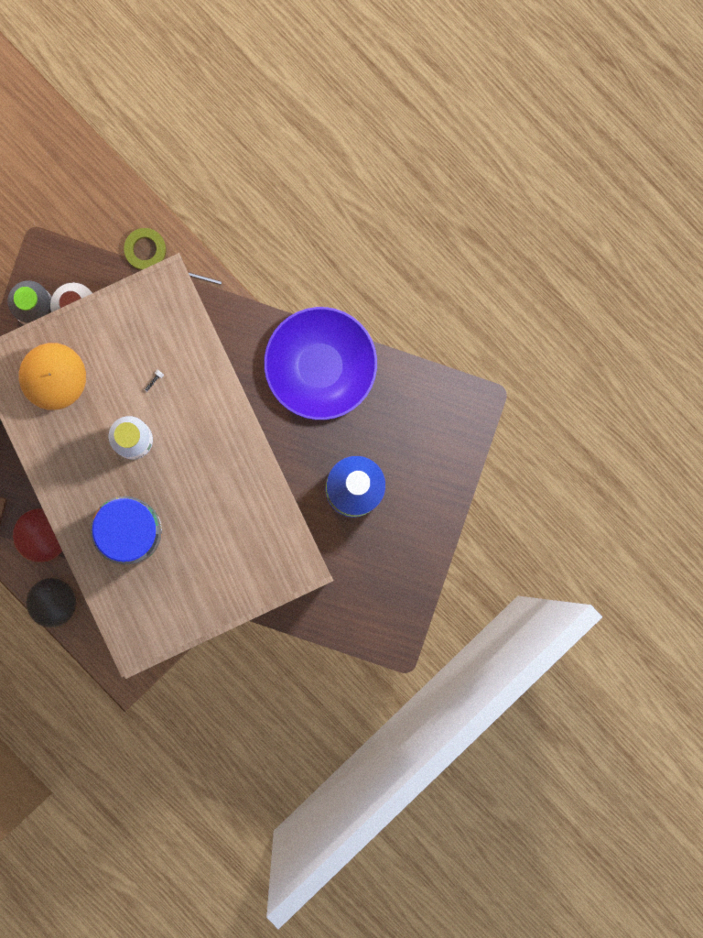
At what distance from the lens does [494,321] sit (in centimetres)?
486.8

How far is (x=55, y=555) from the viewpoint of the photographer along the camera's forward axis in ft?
13.431

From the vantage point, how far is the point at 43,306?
402.9 cm

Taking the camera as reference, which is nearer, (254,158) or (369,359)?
(369,359)

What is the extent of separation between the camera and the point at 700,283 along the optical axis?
487.6 centimetres

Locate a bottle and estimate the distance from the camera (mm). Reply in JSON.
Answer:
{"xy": [28, 301], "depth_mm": 3991}

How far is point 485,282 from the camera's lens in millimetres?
4870

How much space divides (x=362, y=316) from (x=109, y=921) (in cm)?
103.5

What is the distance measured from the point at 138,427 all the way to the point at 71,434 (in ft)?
0.478

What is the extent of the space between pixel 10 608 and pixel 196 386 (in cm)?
121.0

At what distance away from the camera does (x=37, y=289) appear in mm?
4025

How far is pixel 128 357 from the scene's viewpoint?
3.726 metres

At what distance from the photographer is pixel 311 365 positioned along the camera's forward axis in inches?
163.41

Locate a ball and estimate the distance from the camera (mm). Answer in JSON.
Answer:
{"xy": [51, 603], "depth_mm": 4073}

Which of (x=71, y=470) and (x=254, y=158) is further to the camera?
(x=254, y=158)

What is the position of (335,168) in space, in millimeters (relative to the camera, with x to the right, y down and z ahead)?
(-25, -478, 4871)

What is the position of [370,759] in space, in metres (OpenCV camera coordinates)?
(0.027, 0.421, 4.438)

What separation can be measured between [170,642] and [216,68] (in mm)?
1434

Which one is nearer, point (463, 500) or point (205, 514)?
point (205, 514)
